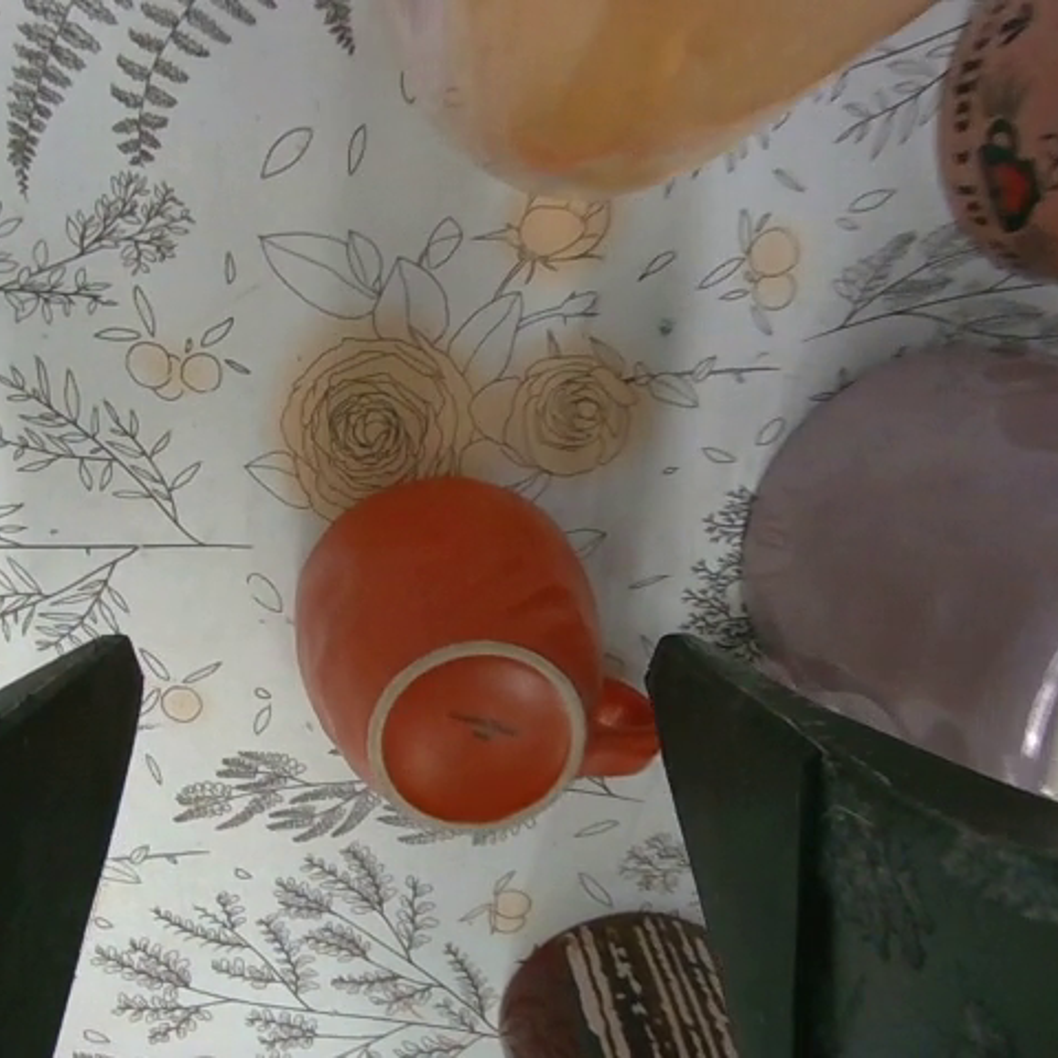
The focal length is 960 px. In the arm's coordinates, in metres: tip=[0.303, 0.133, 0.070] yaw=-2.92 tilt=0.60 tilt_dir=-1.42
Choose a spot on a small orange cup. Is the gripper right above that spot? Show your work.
Small orange cup: at (459, 662)
Spot straight below the gripper: (390, 617)
Offset right in the picture ~ 0.011 m
Offset up in the picture ~ -0.005 m
Picture right, in the arm's axes = (cos(yaw), sin(yaw)) = (cos(-2.92), sin(-2.92)) = (-0.976, -0.220)
Picture up, in the arm's axes = (-sin(yaw), cos(yaw)) = (0.220, -0.976)
Move = offset right * picture right + offset up * picture up = 0.011 * (-0.976, -0.220) + (-0.005) * (0.220, -0.976) = (-0.012, 0.002) m
Target = tip + move = (0.303, 0.133) + (-0.012, 0.002) = (0.291, 0.135) m
Length of the move = sqrt((-0.012)**2 + 0.002**2) = 0.012 m
Lined up (within 0.02 m)? 0.012 < 0.02, so yes
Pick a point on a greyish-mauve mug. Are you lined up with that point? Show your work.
Greyish-mauve mug: at (977, 530)
Spot straight below the gripper: (390, 617)
Offset right in the picture ~ 0.093 m
Offset up in the picture ~ 0.018 m
Picture right, in the arm's axes = (cos(yaw), sin(yaw)) = (cos(-2.92), sin(-2.92)) = (-0.976, -0.220)
Picture up, in the arm's axes = (-sin(yaw), cos(yaw)) = (0.220, -0.976)
Move = offset right * picture right + offset up * picture up = 0.093 * (-0.976, -0.220) + 0.018 * (0.220, -0.976) = (-0.087, -0.038) m
Target = tip + move = (0.303, 0.133) + (-0.087, -0.038) = (0.216, 0.095) m
Length of the move = sqrt((-0.087)**2 + (-0.038)**2) = 0.095 m
Lined up (within 0.02 m)? 0.095 >= 0.02, so no
